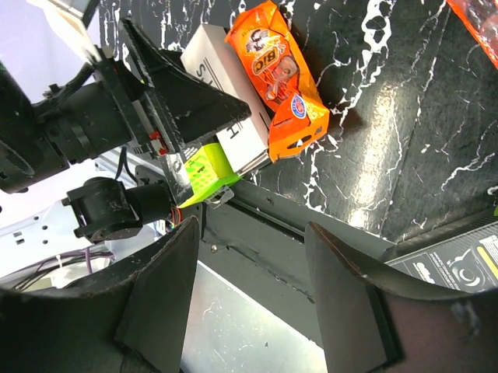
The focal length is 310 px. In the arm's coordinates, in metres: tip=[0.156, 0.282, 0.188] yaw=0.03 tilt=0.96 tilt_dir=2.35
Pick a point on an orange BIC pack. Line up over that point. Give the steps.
Orange BIC pack: pixel (263, 43)
Going straight down, the gripper lands at: (387, 179)
Error right in the picture ≈ -0.126 m
Error up in the picture ≈ 0.129 m
Picture right, in the arm's axes = (cos(yaw), sin(yaw)) = (cos(0.03), sin(0.03)) = (1.000, 0.030)
Picture up, in the arm's axes = (-sin(yaw), cos(yaw)) = (-0.030, 1.000)
Move = error right × picture right + error up × picture up = -0.126 × (1.000, 0.030) + 0.129 × (-0.030, 1.000) = (-0.130, 0.125) m
Target = tip + move = (0.156, 0.282) + (-0.130, 0.125) = (0.026, 0.407) m
Length of the move = √((-0.130)² + 0.125²) = 0.180 m
Already lined up (within 0.02 m)? 0.180 ≥ 0.02, so no
